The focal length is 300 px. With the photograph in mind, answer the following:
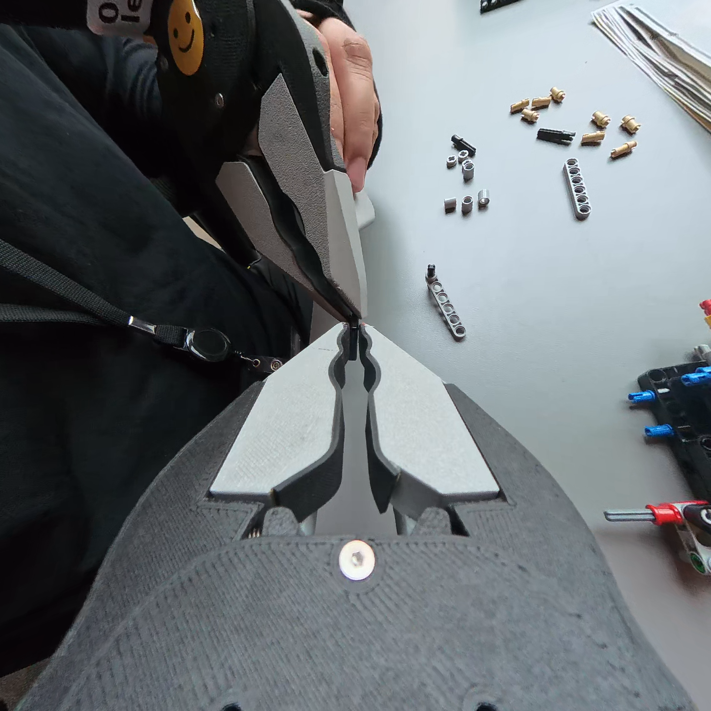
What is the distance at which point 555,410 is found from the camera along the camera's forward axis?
15.5 cm

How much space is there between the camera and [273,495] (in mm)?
64

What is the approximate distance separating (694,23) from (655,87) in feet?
0.186

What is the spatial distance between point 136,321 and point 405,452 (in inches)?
7.52

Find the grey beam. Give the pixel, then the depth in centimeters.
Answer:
[577, 188], 19.0 centimeters

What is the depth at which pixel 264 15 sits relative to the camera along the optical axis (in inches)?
4.45

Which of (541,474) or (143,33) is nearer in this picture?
(541,474)

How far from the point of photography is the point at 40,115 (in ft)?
0.579

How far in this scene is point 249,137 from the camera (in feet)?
0.463

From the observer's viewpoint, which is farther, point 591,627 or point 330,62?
point 330,62

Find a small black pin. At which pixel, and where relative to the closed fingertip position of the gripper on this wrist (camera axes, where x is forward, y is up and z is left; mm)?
(352,346), offset (-26, -10, 1)

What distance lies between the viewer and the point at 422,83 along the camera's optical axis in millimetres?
275

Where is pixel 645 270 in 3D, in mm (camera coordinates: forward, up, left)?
(165, 47, -160)

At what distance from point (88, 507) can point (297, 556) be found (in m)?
0.199

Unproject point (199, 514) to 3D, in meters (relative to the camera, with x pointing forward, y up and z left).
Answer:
(0.060, -0.032, 0.031)

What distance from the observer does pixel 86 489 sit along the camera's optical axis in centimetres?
17.4

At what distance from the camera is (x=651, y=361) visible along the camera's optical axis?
0.490 feet

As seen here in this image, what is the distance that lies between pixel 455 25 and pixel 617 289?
312 mm

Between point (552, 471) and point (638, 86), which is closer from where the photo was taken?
point (552, 471)
